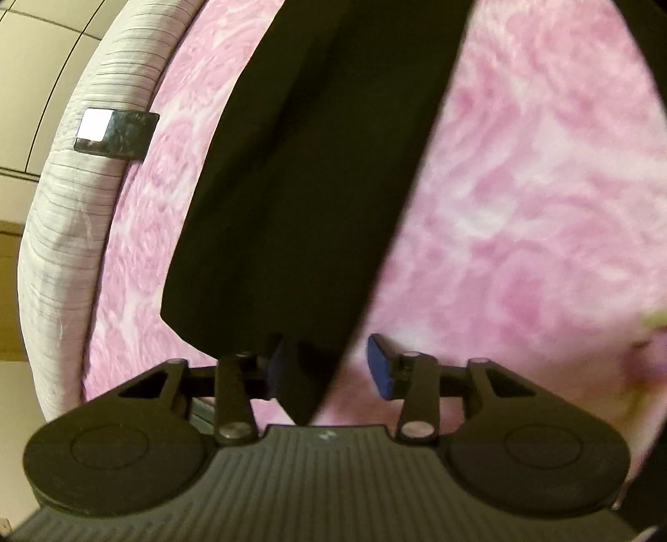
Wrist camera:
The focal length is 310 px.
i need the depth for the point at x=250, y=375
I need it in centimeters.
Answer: 9.8 cm
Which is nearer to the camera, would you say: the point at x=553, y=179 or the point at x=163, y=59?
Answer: The point at x=553, y=179
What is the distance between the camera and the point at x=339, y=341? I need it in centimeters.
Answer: 15.4 cm
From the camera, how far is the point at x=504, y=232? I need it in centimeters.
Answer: 11.8 cm
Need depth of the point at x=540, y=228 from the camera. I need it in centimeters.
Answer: 10.9 cm
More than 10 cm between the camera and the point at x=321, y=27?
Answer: Yes
